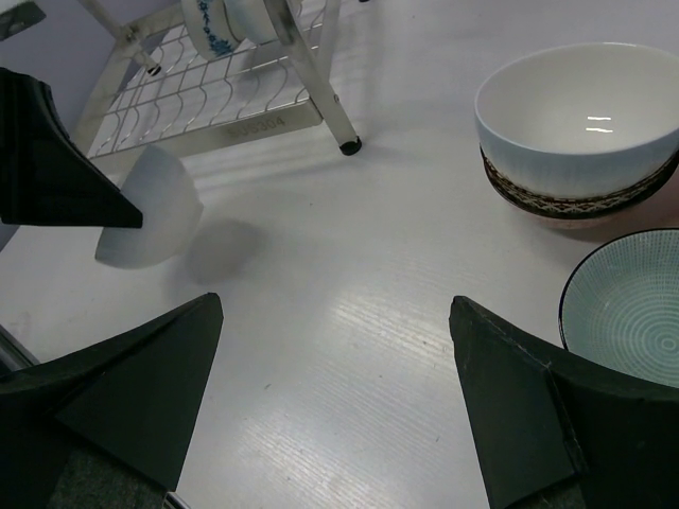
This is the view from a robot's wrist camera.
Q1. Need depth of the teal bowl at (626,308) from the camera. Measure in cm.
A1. 24.9 centimeters

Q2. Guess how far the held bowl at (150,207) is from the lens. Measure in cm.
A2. 34.1 centimeters

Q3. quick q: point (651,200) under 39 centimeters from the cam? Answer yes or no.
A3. yes

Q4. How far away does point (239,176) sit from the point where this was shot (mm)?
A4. 486 millimeters

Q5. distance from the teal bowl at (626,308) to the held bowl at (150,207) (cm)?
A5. 34.9 centimeters

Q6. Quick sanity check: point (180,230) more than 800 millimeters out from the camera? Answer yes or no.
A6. no

